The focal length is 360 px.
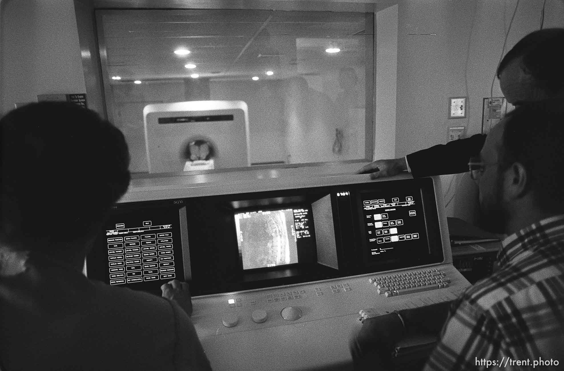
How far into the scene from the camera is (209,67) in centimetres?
256

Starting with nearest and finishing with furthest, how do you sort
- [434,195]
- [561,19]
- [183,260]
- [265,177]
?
[183,260] < [434,195] < [265,177] < [561,19]

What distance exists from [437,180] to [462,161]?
0.16m

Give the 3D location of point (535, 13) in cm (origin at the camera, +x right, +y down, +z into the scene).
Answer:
(148, -100, 211)

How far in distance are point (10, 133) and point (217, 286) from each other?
79 cm

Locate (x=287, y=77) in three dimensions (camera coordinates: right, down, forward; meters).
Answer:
(0.04, -0.85, 2.84)

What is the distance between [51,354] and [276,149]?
3.73 meters

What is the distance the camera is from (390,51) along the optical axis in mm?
2021

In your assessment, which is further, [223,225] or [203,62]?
[203,62]

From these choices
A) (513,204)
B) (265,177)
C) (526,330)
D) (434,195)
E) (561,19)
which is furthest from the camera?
(561,19)

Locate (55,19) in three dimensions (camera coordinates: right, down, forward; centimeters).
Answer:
(-99, -73, 158)

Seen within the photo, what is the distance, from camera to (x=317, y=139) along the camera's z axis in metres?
3.07

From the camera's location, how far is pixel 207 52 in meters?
2.33

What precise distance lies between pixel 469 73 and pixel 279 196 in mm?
1529

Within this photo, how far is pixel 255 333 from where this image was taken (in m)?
1.04

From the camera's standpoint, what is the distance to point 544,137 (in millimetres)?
680

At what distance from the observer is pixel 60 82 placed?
1.62 metres

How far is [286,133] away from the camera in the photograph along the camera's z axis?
12.8 ft

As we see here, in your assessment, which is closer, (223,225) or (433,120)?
(223,225)

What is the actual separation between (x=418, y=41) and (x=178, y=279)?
1758mm

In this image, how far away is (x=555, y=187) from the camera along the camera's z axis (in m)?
0.68

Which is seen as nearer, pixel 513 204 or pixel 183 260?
pixel 513 204

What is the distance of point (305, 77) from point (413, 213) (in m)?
1.80
